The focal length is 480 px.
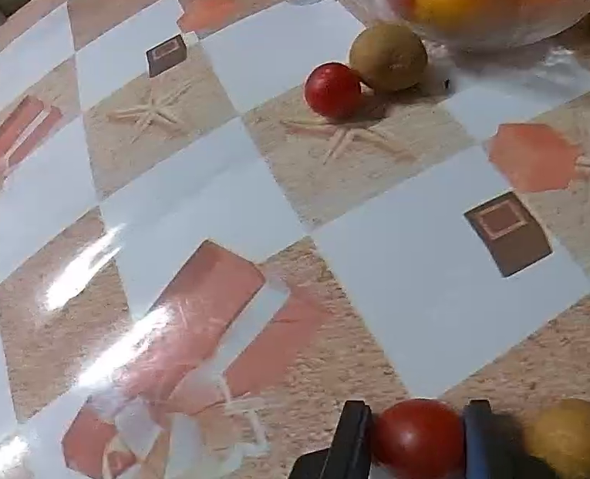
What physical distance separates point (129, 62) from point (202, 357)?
0.523 ft

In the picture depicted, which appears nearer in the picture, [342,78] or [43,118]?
[342,78]

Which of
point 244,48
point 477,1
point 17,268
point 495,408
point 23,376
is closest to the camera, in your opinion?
point 495,408

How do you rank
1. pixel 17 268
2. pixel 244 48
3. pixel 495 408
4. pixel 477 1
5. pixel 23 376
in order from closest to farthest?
1. pixel 495 408
2. pixel 477 1
3. pixel 23 376
4. pixel 17 268
5. pixel 244 48

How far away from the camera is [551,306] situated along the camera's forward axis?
12.4 centimetres

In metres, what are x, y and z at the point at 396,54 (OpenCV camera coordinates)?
(0.032, -0.066, 0.156)

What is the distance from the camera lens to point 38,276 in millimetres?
177

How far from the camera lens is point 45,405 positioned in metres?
0.152

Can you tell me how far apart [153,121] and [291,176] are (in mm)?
75

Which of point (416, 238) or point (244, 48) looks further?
point (244, 48)

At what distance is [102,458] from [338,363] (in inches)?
3.41

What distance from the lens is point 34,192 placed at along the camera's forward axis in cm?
20.0

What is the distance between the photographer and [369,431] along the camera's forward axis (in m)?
0.110

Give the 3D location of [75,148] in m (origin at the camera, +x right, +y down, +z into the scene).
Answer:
(-0.105, -0.044, 0.204)

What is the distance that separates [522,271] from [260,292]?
0.081 meters

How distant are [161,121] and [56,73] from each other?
106 millimetres

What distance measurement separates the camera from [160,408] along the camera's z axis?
0.141 meters

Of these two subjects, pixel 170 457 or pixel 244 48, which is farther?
pixel 244 48

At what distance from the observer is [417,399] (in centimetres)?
11.2

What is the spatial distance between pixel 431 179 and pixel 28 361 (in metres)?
0.164

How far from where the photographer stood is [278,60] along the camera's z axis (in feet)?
0.641

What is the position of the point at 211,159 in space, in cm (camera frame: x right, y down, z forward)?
(-3.2, -3.0, 17.8)

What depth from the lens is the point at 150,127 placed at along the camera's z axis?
19.5 cm
